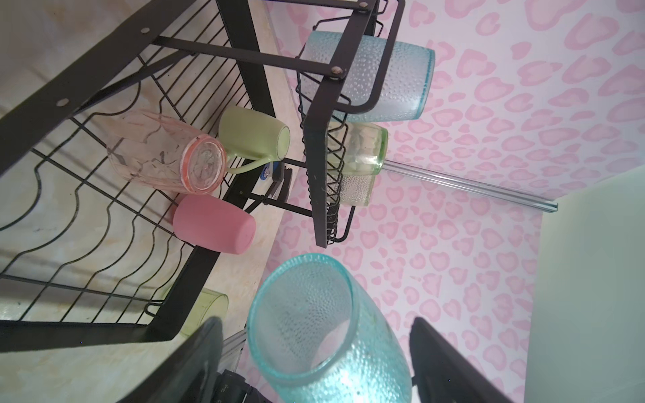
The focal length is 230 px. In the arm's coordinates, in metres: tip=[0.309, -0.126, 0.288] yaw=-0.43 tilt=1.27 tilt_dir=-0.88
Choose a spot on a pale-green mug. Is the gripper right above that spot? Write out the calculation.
Pale-green mug: at (254, 136)
Spot straight below the gripper: left of the picture
Gap right in the picture: about 0.247 m
Gap up in the picture: about -0.124 m
Picture right, in the arm's axes = (cos(yaw), sin(yaw)) = (cos(-0.43), sin(-0.43)) = (0.909, -0.417)
Picture up, in the arm's axes = (-sin(yaw), cos(yaw)) = (0.417, 0.909)
Move = gap right * picture right + gap up * picture up = 0.247 * (0.909, -0.417) + (-0.124) * (0.417, 0.909) = (0.173, -0.216) m
New position = tip + move = (0.309, -0.126) + (0.173, -0.216) = (0.482, -0.342) m
Distance to move = sqrt(0.173^2 + (-0.216)^2) = 0.277 m
Lined up (within 0.02 m)? 0.277 >= 0.02, so no
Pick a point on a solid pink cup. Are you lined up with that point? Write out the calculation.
Solid pink cup: at (211, 223)
Spot straight below the gripper: left of the picture
Gap right in the picture: about 0.110 m
Gap up in the picture: about -0.174 m
Picture right, in the arm's axes = (cos(yaw), sin(yaw)) = (cos(-0.43), sin(-0.43)) = (0.909, -0.417)
Picture up, in the arm's axes = (-sin(yaw), cos(yaw)) = (0.417, 0.909)
Move = gap right * picture right + gap up * picture up = 0.110 * (0.909, -0.417) + (-0.174) * (0.417, 0.909) = (0.027, -0.204) m
New position = tip + move = (0.309, -0.126) + (0.027, -0.204) = (0.336, -0.330) m
Distance to move = sqrt(0.027^2 + (-0.204)^2) = 0.206 m
Lined up (within 0.02 m)? 0.206 >= 0.02, so no
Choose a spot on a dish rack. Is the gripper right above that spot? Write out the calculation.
Dish rack: at (106, 296)
Spot straight below the gripper: left of the picture
Gap right in the picture: about -0.014 m (measured in the arm's xy plane; from this camera angle, the point appears right of the landing spot)
Gap up in the picture: about -0.202 m
Picture right, in the arm's axes = (cos(yaw), sin(yaw)) = (cos(-0.43), sin(-0.43)) = (0.909, -0.417)
Picture up, in the arm's axes = (-sin(yaw), cos(yaw)) = (0.417, 0.909)
Move = gap right * picture right + gap up * picture up = -0.014 * (0.909, -0.417) + (-0.202) * (0.417, 0.909) = (-0.097, -0.178) m
New position = tip + move = (0.309, -0.126) + (-0.097, -0.178) = (0.212, -0.304) m
Distance to move = sqrt((-0.097)^2 + (-0.178)^2) = 0.203 m
Lined up (within 0.02 m)? 0.203 >= 0.02, so no
